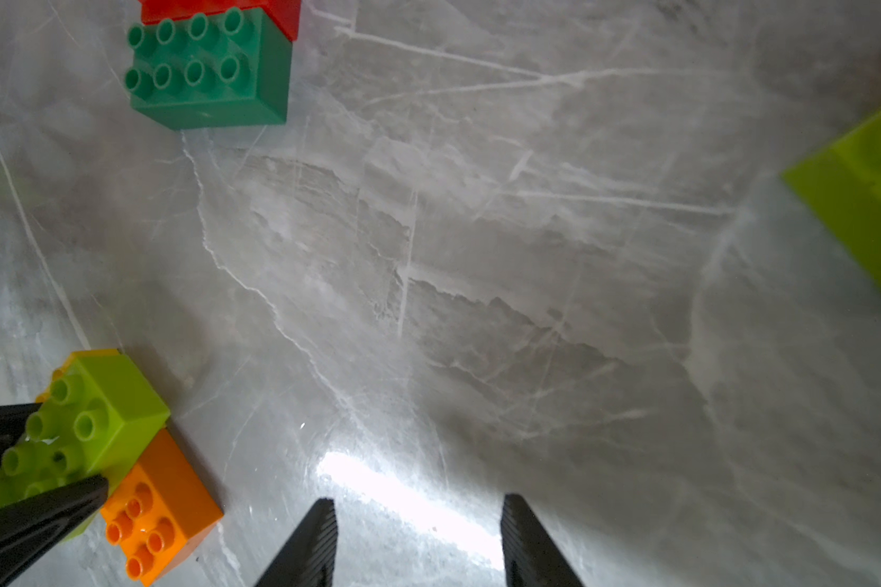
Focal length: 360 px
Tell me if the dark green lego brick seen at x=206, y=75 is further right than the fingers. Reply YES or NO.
NO

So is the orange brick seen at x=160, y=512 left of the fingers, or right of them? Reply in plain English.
Relative to the end effector, the orange brick seen at x=160, y=512 falls on the left.

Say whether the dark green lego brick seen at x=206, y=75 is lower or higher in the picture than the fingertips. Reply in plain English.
The dark green lego brick seen at x=206, y=75 is higher in the picture.

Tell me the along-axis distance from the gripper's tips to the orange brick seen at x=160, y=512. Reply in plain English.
In the pointing direction, the distance still to close between the jaws and the orange brick seen at x=160, y=512 is 3.1 centimeters.

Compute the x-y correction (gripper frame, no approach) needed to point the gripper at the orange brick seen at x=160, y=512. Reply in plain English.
The sideways and vertical offset from the gripper's axis to the orange brick seen at x=160, y=512 is 10.0 centimeters left and 4.1 centimeters down.

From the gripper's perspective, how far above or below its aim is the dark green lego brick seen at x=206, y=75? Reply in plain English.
The up/down move of the end effector in its own frame that lines it up with the dark green lego brick seen at x=206, y=75 is 10.4 centimeters up.

